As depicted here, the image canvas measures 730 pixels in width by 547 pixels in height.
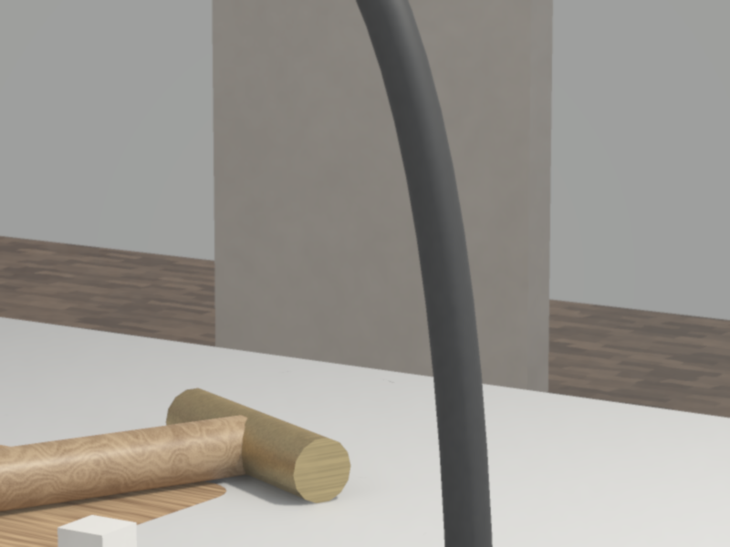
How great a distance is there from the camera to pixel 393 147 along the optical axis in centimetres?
356.5

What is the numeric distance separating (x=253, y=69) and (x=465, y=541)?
2998 mm

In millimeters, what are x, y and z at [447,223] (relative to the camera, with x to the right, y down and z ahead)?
(22, -13, 700)

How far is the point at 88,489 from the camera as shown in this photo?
1.037 m

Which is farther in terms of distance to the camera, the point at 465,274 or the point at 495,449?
the point at 495,449

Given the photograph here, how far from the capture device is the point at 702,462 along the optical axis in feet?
3.642

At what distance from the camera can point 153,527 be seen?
1008 millimetres

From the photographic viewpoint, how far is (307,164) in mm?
3649

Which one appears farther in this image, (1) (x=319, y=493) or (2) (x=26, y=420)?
(2) (x=26, y=420)

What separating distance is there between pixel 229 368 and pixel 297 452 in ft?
0.879

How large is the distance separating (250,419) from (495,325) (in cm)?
244.7

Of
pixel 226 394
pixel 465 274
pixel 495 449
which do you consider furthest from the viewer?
pixel 226 394

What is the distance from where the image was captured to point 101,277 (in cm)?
626.7

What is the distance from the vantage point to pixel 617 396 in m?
4.972

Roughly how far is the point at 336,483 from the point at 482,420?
344 millimetres

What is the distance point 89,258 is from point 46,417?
17.637ft

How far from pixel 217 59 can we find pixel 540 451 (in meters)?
2.626

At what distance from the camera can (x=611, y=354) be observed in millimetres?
5364

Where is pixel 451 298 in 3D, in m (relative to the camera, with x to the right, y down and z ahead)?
(0.023, 0.007, 0.701)

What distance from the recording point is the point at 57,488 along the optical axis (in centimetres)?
102.8

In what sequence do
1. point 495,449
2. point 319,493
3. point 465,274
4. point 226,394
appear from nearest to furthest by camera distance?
point 465,274, point 319,493, point 495,449, point 226,394

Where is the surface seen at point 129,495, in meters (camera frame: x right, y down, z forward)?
(-0.096, 0.090, 1.055)

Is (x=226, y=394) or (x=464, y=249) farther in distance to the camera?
(x=226, y=394)
